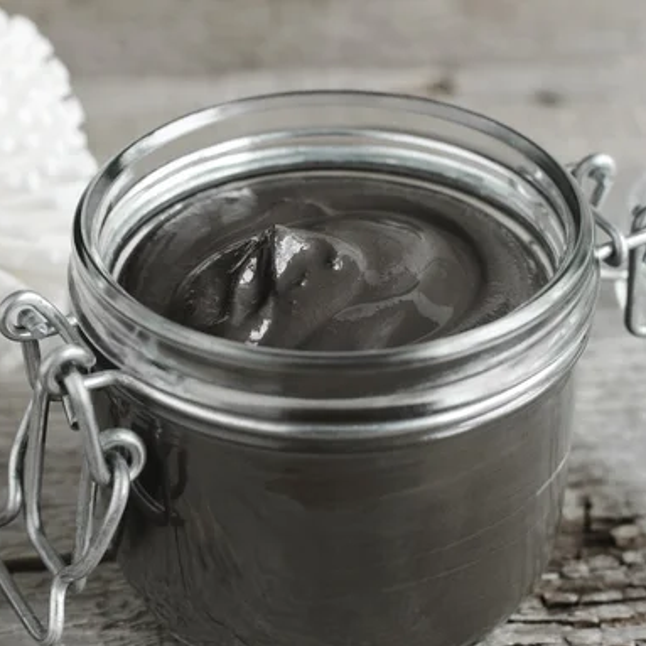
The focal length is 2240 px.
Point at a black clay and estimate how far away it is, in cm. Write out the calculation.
Pixel: (329, 265)
Edges: (127, 262), (542, 272)
Span in pixels = √((542 − 127)² + (272 − 262)²) = 415 px
Physical span ≈ 7.0 cm
Depth = focal length × physical span ÷ span in pixels = 2240 × 7.0 ÷ 415 = 37.8 cm
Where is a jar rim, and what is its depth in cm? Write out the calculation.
Pixel: (341, 358)
Edges: (78, 231), (589, 242)
Span in pixels = √((589 − 78)² + (242 − 231)²) = 511 px
Physical span ≈ 8.2 cm
Depth = focal length × physical span ÷ span in pixels = 2240 × 8.2 ÷ 511 = 35.9 cm
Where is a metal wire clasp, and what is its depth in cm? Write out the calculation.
Pixel: (29, 461)
Edges: (49, 302), (59, 640)
Span in pixels = √((59 − 49)² + (640 − 302)²) = 338 px
Physical span ≈ 5.5 cm
Depth = focal length × physical span ÷ span in pixels = 2240 × 5.5 ÷ 338 = 36.4 cm
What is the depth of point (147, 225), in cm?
40.5
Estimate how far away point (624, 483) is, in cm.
43.7
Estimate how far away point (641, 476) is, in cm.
43.8
